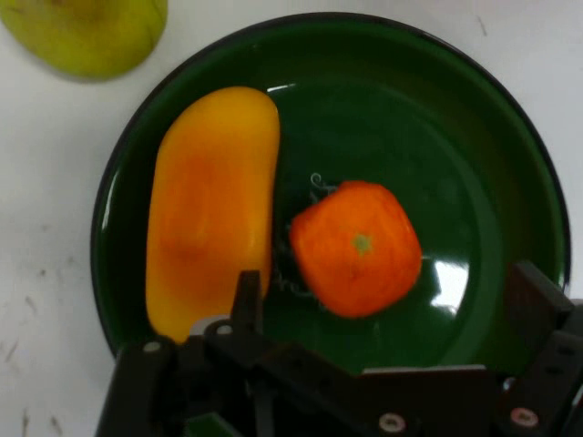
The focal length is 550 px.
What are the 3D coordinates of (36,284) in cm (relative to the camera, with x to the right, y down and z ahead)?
(-13.5, 3.5, 29.4)

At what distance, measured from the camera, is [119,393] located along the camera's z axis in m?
0.110

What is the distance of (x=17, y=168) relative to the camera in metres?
0.297

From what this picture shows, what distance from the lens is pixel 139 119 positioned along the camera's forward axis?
0.264 metres

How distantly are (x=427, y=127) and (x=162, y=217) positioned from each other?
0.460 feet

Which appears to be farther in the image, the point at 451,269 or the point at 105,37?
the point at 451,269

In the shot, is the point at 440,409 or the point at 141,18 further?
the point at 141,18

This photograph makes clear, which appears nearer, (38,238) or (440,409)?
(440,409)

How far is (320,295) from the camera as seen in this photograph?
243mm

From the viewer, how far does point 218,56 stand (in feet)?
0.865

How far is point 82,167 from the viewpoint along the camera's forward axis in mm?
296

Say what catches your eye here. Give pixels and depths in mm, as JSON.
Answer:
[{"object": "orange-yellow mango", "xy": [211, 204], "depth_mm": 242}, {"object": "green plate", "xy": [455, 118], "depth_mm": 280}, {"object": "tangerine", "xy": [357, 247], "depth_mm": 236}]

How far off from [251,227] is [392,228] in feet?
0.202

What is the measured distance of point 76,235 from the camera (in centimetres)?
29.4

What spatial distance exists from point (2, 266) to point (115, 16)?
0.481 feet

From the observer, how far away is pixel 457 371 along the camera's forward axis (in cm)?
11.6

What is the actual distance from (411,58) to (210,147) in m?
0.110

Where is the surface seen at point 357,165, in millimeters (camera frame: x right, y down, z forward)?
(34, -27, 285)
